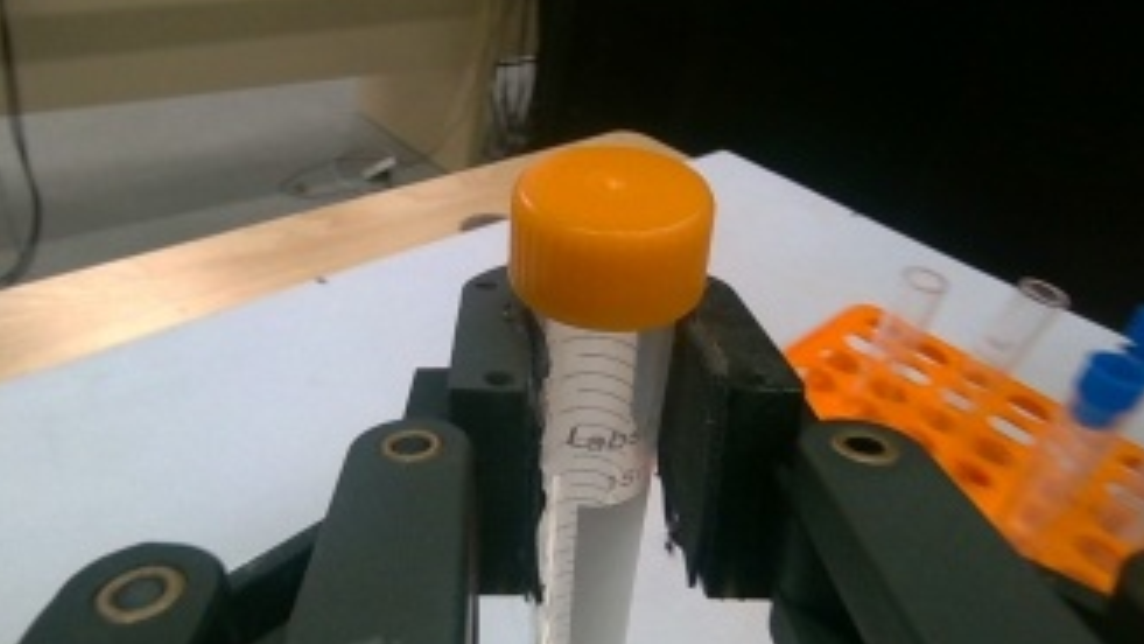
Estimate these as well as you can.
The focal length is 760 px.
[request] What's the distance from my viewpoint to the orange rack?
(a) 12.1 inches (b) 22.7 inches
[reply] a
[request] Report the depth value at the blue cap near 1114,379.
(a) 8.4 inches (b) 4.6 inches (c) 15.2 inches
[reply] a
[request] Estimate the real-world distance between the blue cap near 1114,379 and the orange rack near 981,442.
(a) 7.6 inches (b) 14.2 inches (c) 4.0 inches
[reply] c
